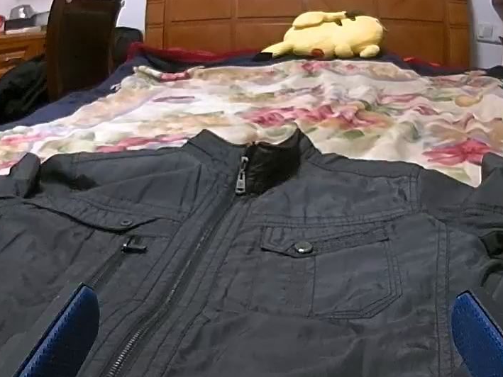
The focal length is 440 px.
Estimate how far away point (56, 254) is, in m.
0.345
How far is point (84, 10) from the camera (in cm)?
136.0
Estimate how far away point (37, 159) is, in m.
0.494
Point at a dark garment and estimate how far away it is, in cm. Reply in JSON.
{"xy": [271, 362], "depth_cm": 22.2}
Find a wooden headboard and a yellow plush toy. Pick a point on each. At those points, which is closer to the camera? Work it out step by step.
Wooden headboard: at (240, 1), depth ≈ 187.8 cm
Yellow plush toy: at (330, 32), depth ≈ 167.4 cm
Comparison: 167.4 < 187.8
Closer to the camera: yellow plush toy
